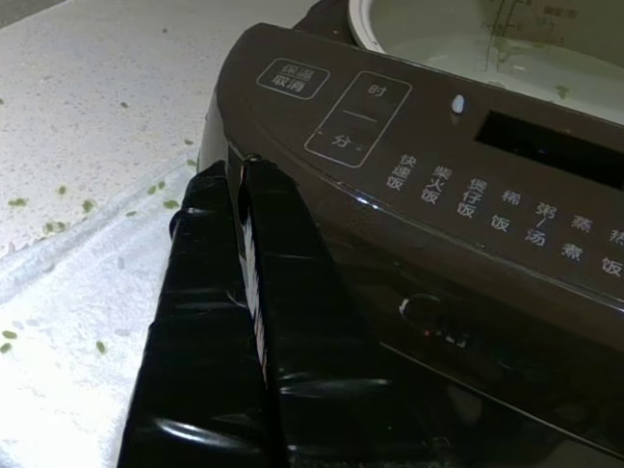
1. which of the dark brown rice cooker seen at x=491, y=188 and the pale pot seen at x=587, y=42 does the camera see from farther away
The pale pot
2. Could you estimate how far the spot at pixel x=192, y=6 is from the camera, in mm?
About 657mm
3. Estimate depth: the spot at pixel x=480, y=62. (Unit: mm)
About 439mm
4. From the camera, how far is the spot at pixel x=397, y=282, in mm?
About 182mm
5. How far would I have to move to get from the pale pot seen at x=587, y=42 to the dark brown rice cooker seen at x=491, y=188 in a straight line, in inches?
About 11.8in
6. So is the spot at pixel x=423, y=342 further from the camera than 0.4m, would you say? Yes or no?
No
